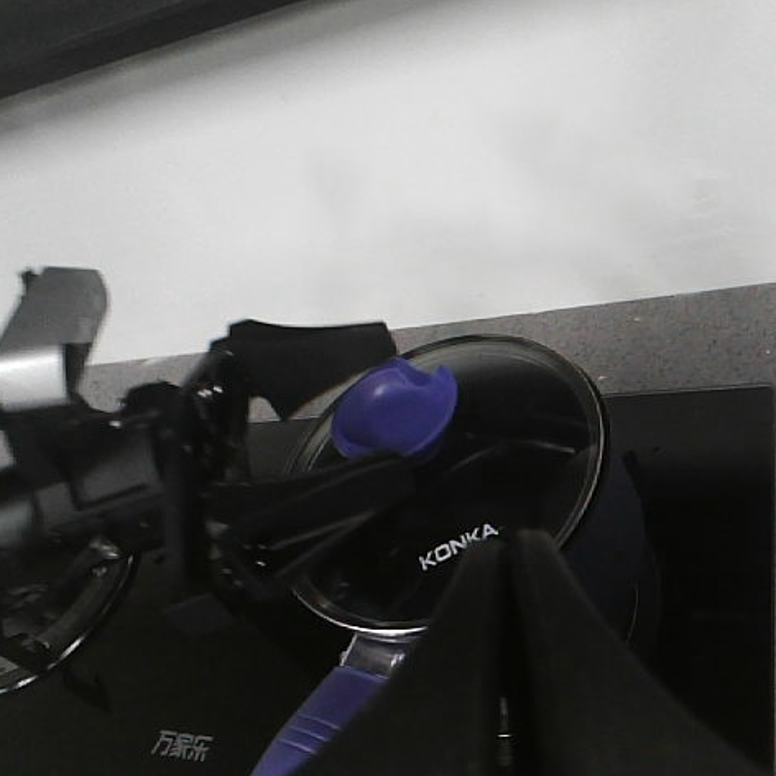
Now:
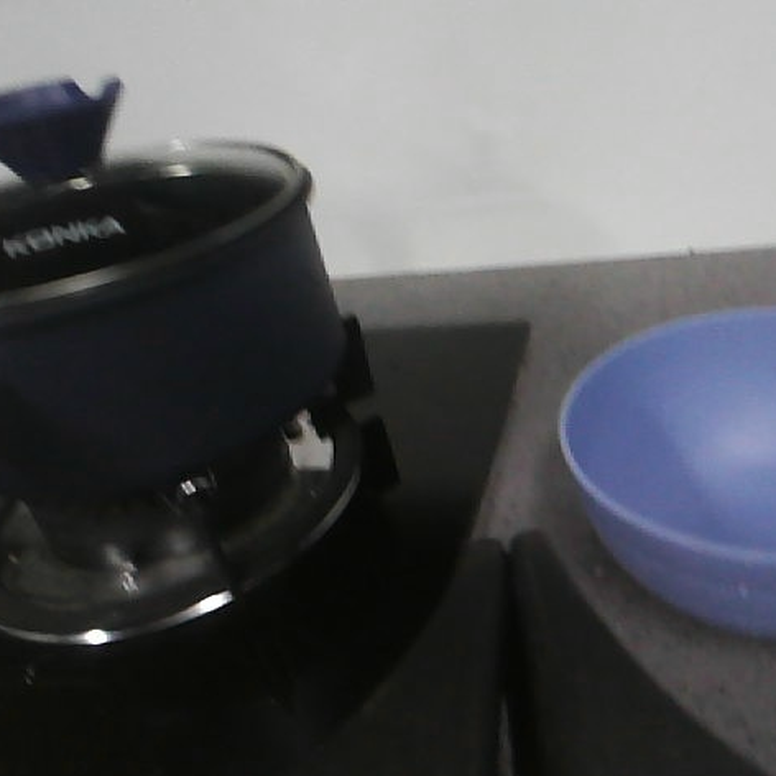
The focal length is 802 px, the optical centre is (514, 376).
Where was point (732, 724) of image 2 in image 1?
out of view
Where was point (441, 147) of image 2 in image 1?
[663, 201]
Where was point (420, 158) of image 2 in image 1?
[642, 212]
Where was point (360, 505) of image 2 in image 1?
[665, 620]
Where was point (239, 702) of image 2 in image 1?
out of view
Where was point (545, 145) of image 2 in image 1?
[770, 188]
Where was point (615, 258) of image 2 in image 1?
out of view
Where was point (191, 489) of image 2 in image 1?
hidden
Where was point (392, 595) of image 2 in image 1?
[717, 726]
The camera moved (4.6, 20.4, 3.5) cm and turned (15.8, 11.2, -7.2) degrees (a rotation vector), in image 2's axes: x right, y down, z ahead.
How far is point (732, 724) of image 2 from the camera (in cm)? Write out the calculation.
Match in image 1: out of view, so can't triangulate
Depth ≈ 25.5 cm
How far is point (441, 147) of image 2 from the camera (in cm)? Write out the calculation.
Match in image 1: (663, 201)
Lens distortion: small
Corrected for the turn = (663, 201) rotated by (-15.8, -11.2, 7.2) degrees = (509, 436)
Parallax in y = 436 - 147 = 289 px
Pixels from centre = 436 - 376 = 60 px
Depth = (focal length * move down - pixels from centre * move ahead) / parallax = (802 * 20.4 - 60 * 3.5) / 289 = (16360.8 - 210) / 289 = 16150.8 / 289 = 55.9 cm
